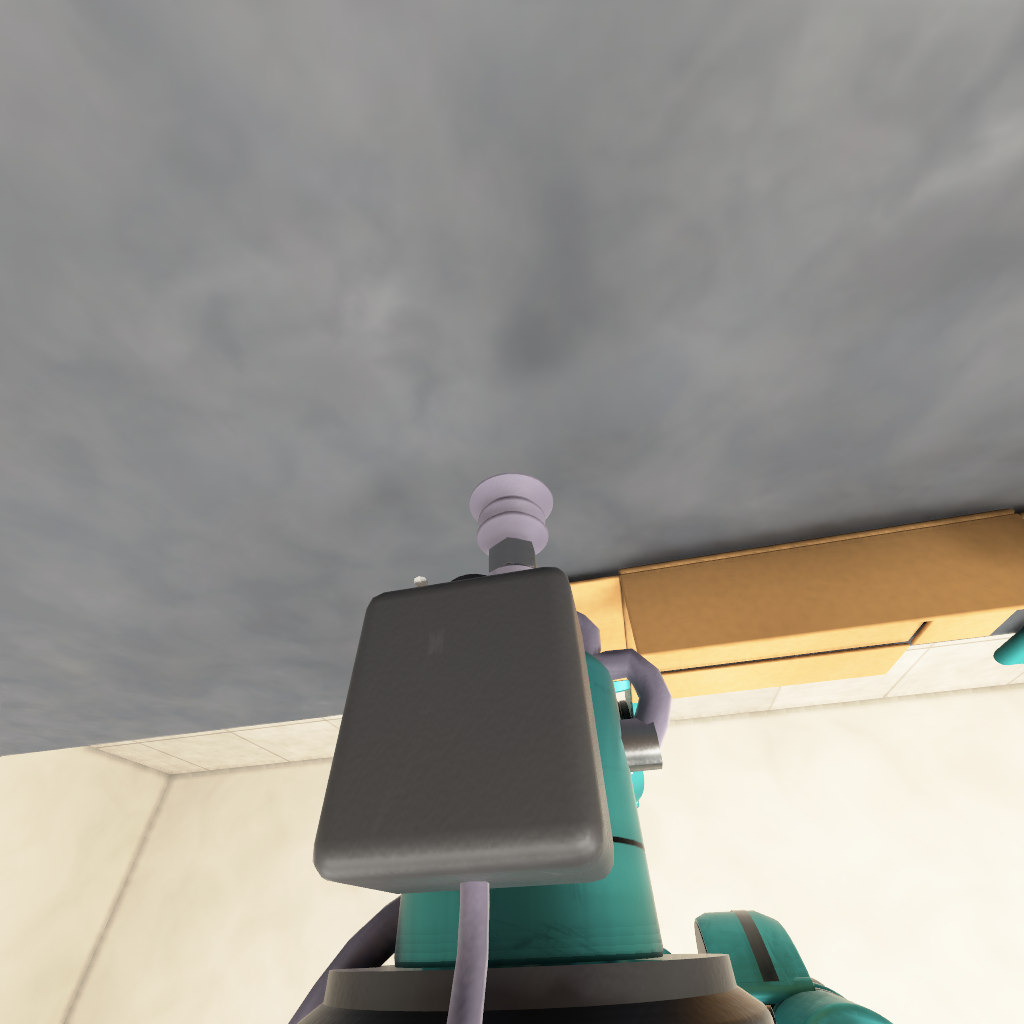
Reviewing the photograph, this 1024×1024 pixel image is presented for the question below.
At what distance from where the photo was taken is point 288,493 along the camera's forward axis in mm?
212

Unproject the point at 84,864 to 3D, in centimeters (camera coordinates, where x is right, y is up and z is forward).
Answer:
(-239.8, -197.7, 255.4)

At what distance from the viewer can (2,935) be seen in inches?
85.94

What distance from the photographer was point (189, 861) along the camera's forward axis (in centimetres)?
273.4

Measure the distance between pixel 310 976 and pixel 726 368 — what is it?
10.882 ft

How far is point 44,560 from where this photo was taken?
241 millimetres

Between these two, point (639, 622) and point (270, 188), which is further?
point (639, 622)

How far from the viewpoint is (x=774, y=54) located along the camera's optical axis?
0.365 ft

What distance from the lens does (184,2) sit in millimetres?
102

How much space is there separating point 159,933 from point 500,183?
3920mm

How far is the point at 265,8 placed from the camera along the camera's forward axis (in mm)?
103

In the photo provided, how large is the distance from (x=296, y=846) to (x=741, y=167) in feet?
11.530

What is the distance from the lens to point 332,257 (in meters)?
0.141

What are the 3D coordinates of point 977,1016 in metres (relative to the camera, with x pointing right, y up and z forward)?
(1.772, -1.920, 1.733)

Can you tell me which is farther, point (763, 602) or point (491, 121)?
point (763, 602)

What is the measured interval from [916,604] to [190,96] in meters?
0.320

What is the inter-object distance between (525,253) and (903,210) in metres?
0.113

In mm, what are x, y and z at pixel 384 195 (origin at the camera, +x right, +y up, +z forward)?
(-36, 90, 130)

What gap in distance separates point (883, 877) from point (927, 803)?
424 millimetres

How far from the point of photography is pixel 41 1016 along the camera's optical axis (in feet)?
7.440

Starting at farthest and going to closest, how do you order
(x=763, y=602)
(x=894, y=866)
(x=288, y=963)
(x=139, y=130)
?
(x=288, y=963) → (x=894, y=866) → (x=763, y=602) → (x=139, y=130)

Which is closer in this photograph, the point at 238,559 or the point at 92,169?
the point at 92,169

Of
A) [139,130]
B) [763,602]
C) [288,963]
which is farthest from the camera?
[288,963]
